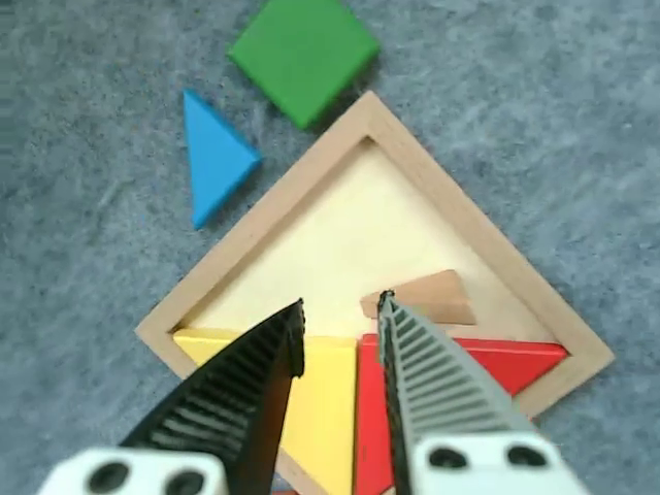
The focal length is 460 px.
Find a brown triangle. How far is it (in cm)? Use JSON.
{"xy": [436, 294], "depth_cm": 16.2}
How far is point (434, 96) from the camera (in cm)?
15.4
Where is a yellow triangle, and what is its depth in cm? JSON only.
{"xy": [317, 435], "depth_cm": 17.5}
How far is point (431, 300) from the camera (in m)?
0.162
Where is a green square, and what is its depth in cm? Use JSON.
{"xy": [303, 48], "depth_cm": 14.6}
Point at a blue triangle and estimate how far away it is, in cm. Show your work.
Position in the image: (221, 157)
Edges: (189, 159), (259, 153)
Size in the image = sqrt((259 - 189)^2 + (159 - 153)^2) = 70 px
Actual size ≈ 2.4 cm
Distance from the camera = focal length * actual size / size in the image = 460 * 2.4 / 70 = 15.8 cm
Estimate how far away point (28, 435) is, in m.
0.201
